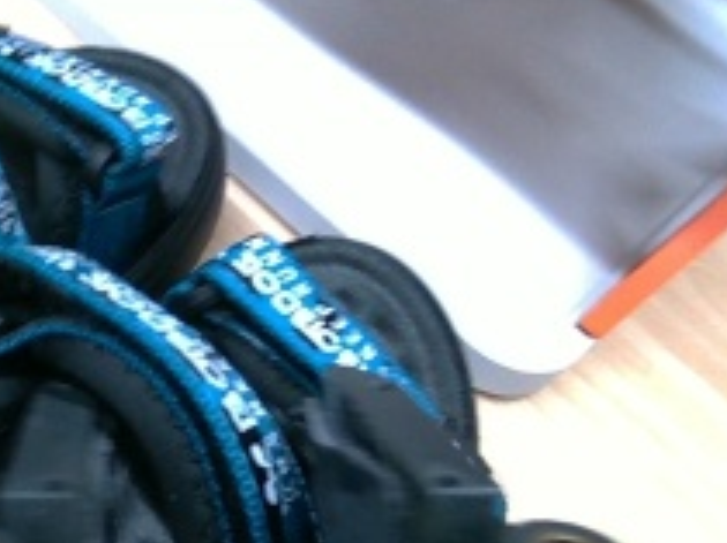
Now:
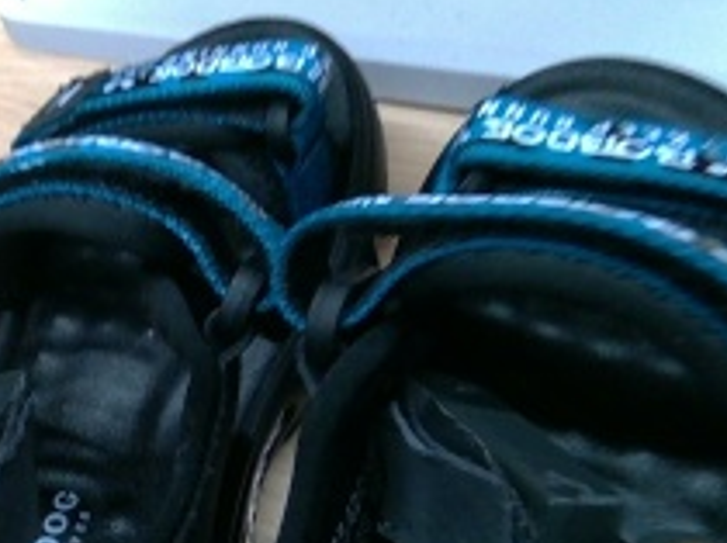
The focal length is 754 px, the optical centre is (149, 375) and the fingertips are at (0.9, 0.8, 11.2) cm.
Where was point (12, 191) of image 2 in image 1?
out of view
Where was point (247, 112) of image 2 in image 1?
[80, 136]
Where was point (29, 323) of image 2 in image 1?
out of view
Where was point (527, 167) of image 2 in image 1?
[244, 307]
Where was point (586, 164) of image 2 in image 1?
[287, 331]
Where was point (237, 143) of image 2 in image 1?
[61, 156]
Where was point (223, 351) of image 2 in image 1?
out of view
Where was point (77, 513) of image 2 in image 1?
out of view
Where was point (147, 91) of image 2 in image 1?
[13, 67]
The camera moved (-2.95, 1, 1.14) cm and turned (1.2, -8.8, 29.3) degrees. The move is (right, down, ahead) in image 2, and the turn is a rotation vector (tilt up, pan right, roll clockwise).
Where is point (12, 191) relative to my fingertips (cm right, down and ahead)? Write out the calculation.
Match in image 1: out of view, so can't triangulate
Depth ≈ 10.2 cm
Right of the camera = (x - centre x) * depth / focal length = (12 - 149) * 10.2 / 754 = -1.9 cm
Down from the camera = (y - centre y) * depth / focal length = (191 - 375) * 10.2 / 754 = -2.5 cm
Offset = (right, down, depth) - fingertips = (-1.9, -2.5, 10.2) - (0.9, 0.8, 11.2) = (-2.8, -3.3, -1.0) cm
Between the fingers? no
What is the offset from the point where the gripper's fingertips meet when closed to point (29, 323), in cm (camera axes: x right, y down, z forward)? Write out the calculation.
Match in image 1: out of view, so can't triangulate
Depth ≈ 13.7 cm
Right of the camera = (x - centre x) * depth / focal length = (29 - 149) * 13.7 / 754 = -2.2 cm
Down from the camera = (y - centre y) * depth / focal length = (323 - 375) * 13.7 / 754 = -0.9 cm
Offset = (right, down, depth) - fingertips = (-2.2, -0.9, 13.7) - (0.9, 0.8, 11.2) = (-3.1, -1.7, 2.5) cm
Between the fingers? no
